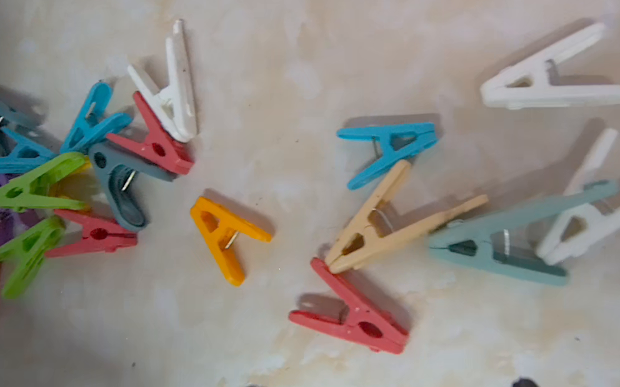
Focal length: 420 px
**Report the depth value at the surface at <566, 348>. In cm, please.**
It's about 16.5 centimeters away.

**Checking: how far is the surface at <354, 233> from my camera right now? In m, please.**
0.202 meters, roughly.

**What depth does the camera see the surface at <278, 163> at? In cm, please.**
It's roughly 23.9 centimeters from the lens.

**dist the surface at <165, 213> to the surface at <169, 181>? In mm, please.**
Estimated: 19 millimeters.

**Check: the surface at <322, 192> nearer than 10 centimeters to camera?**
No.

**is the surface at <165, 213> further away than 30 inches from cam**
No.

